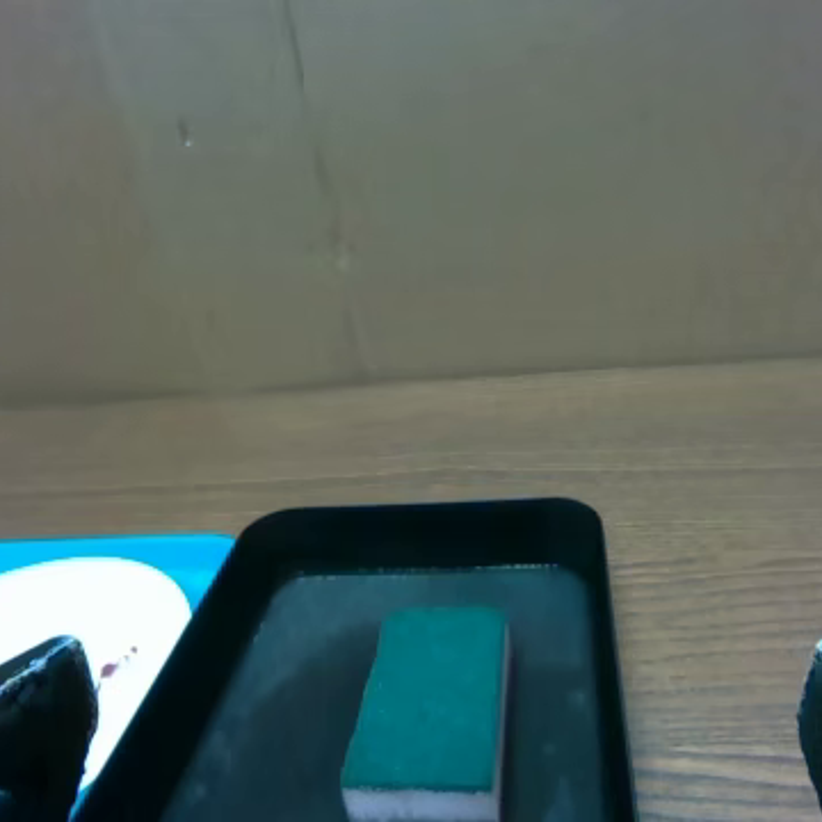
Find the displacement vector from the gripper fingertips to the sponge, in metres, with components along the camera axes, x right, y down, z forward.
[-0.008, 0.092, 0.166]
